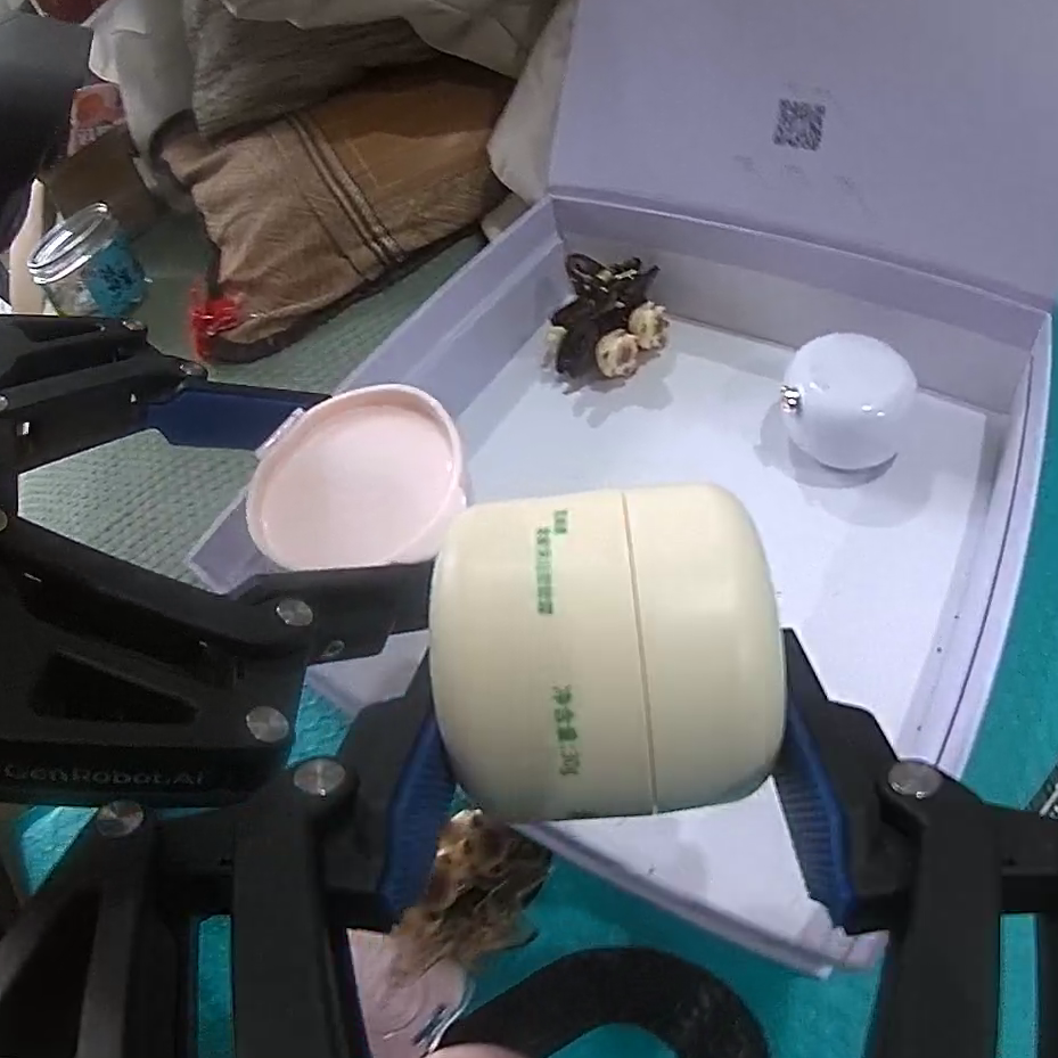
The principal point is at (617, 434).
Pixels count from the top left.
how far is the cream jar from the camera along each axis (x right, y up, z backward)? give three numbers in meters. (0.000, -0.025, -0.089)
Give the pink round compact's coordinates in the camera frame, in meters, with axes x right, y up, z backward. (-0.061, -0.007, -0.162)
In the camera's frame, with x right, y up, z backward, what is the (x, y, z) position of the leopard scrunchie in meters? (-0.035, -0.113, -0.154)
